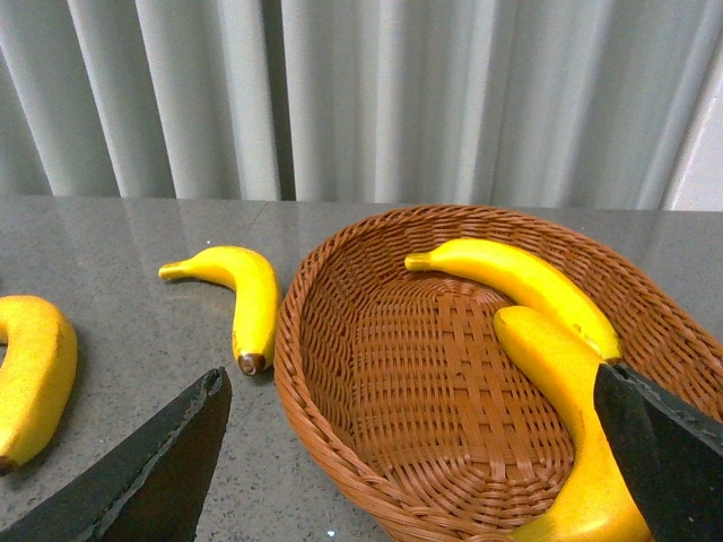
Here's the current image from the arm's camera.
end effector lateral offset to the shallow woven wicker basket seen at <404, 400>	right by 19 millimeters
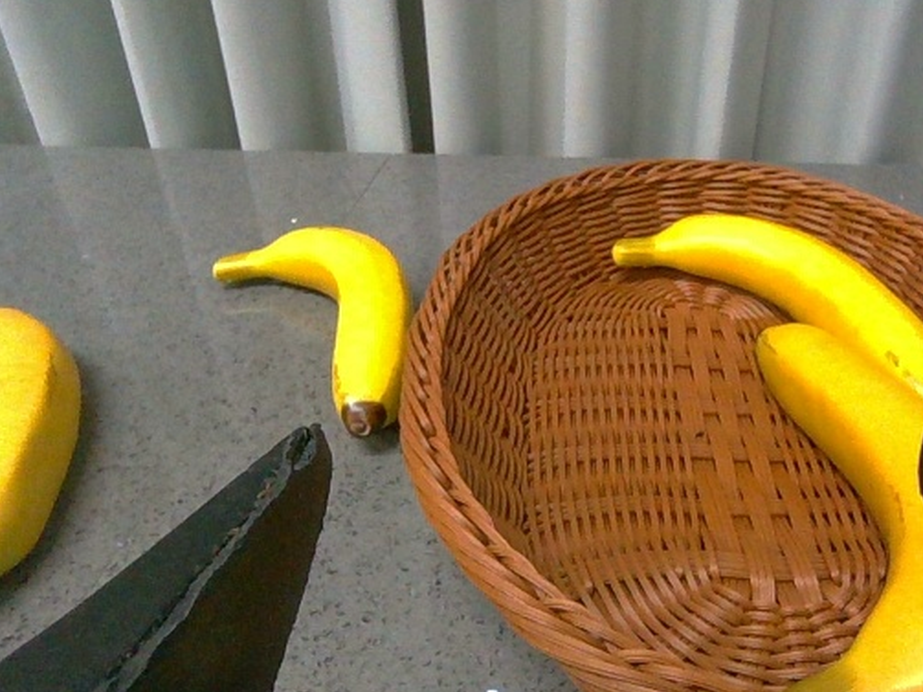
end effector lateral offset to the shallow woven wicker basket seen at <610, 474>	right by 18 millimeters
